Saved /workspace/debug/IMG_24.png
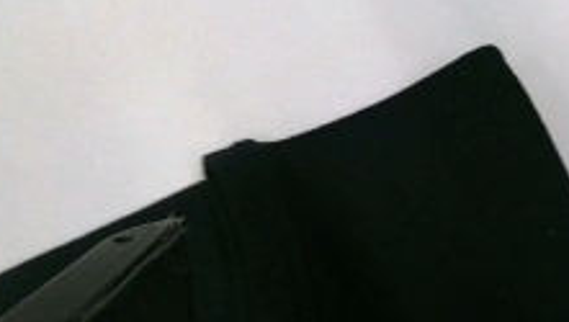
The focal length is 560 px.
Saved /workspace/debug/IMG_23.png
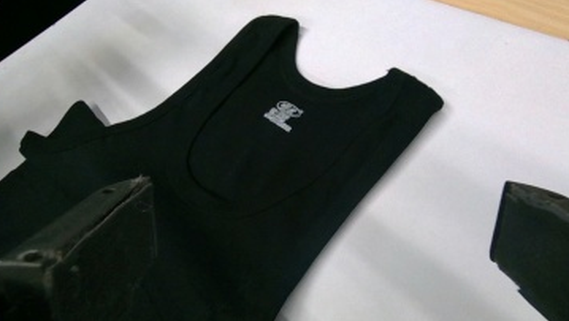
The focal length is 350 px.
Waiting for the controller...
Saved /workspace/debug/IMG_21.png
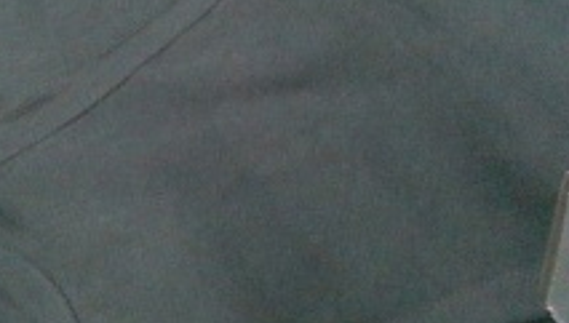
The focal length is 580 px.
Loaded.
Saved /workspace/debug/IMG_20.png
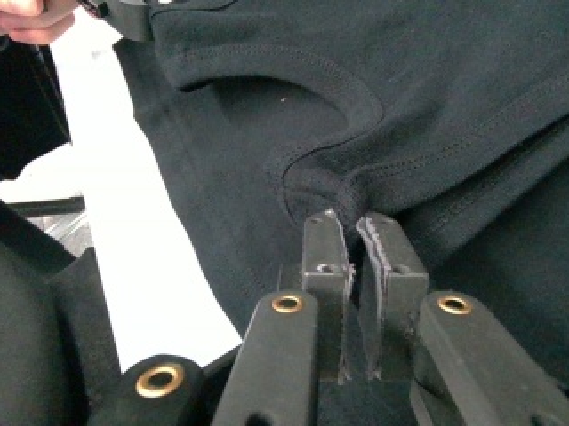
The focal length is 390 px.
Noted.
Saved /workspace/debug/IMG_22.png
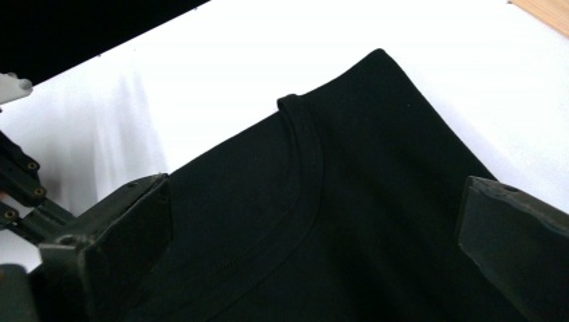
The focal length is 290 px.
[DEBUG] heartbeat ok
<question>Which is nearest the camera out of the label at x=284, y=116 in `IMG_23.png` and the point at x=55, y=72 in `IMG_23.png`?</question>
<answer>Between the point at x=55, y=72 in `IMG_23.png` and the label at x=284, y=116 in `IMG_23.png`, the nearer to the camera turns out to be the label at x=284, y=116 in `IMG_23.png`.</answer>
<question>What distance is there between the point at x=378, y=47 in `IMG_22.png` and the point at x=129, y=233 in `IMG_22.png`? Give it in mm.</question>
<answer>The Euclidean distance from the point at x=378, y=47 in `IMG_22.png` to the point at x=129, y=233 in `IMG_22.png` measures 257 millimetres.</answer>
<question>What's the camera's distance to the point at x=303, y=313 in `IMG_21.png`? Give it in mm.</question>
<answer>The point at x=303, y=313 in `IMG_21.png` has a depth from the camera of 204 millimetres.</answer>
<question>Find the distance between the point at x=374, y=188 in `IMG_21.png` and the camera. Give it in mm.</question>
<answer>The point at x=374, y=188 in `IMG_21.png` is at a depth of 224 millimetres.</answer>
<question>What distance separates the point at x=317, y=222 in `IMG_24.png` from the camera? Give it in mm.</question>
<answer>The depth of the point at x=317, y=222 in `IMG_24.png` is 167 millimetres.</answer>
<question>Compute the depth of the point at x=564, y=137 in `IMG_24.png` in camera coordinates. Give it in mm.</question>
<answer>Looking through the camera, the point at x=564, y=137 in `IMG_24.png` is about 172 millimetres away.</answer>
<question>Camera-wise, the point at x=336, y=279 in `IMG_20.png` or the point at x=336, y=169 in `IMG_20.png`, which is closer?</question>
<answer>Of the point at x=336, y=279 in `IMG_20.png` and the point at x=336, y=169 in `IMG_20.png`, the lower depth value goes to the point at x=336, y=279 in `IMG_20.png`.</answer>
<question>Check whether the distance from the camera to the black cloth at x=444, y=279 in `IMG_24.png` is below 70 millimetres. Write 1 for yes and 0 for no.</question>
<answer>0</answer>
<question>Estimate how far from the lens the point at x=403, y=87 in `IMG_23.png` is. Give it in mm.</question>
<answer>Looking through the camera, the point at x=403, y=87 in `IMG_23.png` is about 263 millimetres away.</answer>
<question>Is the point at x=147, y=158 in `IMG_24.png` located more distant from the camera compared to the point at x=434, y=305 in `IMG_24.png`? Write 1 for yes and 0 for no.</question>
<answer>1</answer>
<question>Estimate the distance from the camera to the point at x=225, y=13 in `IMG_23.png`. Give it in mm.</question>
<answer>The image puts the point at x=225, y=13 in `IMG_23.png` at a depth of 383 millimetres.</answer>
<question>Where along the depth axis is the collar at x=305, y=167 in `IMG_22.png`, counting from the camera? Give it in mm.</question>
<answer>The scene depth at the collar at x=305, y=167 in `IMG_22.png` is 222 millimetres.</answer>
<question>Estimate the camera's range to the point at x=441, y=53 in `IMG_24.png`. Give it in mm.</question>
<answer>Along the camera's viewing axis, the point at x=441, y=53 in `IMG_24.png` is 188 millimetres out.</answer>
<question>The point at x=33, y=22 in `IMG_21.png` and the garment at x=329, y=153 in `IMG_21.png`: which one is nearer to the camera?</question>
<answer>The nearer to the camera, of the point at x=33, y=22 in `IMG_21.png` and the garment at x=329, y=153 in `IMG_21.png`, is the garment at x=329, y=153 in `IMG_21.png`.</answer>
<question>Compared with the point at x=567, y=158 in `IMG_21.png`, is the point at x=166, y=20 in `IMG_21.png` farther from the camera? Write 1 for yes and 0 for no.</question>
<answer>1</answer>
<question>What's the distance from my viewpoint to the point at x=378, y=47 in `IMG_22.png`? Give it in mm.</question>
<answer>The point at x=378, y=47 in `IMG_22.png` is at a depth of 260 millimetres.</answer>
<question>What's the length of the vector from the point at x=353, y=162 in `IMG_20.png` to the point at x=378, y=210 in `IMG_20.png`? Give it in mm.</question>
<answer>The distance separating the point at x=353, y=162 in `IMG_20.png` and the point at x=378, y=210 in `IMG_20.png` is roughly 26 millimetres.</answer>
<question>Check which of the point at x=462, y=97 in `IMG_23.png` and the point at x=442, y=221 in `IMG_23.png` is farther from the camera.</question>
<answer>Of the point at x=462, y=97 in `IMG_23.png` and the point at x=442, y=221 in `IMG_23.png`, the one sitting further away is the point at x=462, y=97 in `IMG_23.png`.</answer>
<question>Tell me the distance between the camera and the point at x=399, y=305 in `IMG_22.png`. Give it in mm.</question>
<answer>The camera's distance to the point at x=399, y=305 in `IMG_22.png` comes out to 171 millimetres.</answer>
